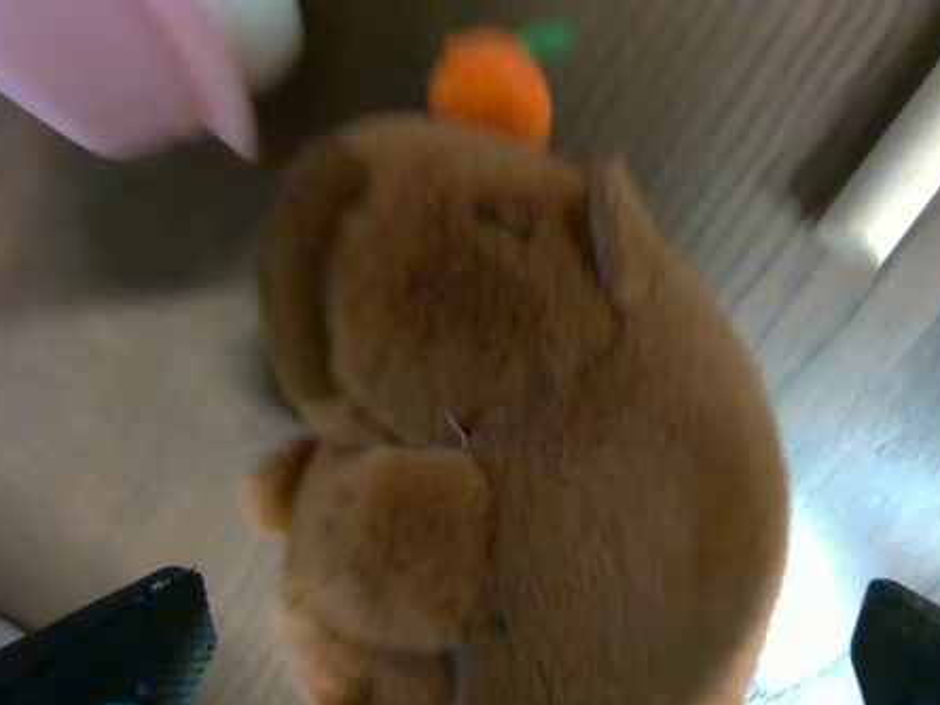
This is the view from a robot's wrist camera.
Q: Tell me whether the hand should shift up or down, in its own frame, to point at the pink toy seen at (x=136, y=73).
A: up
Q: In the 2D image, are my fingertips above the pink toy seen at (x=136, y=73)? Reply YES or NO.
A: NO
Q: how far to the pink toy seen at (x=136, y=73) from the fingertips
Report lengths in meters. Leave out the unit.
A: 0.10
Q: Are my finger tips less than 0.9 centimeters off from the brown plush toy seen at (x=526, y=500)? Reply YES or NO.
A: NO
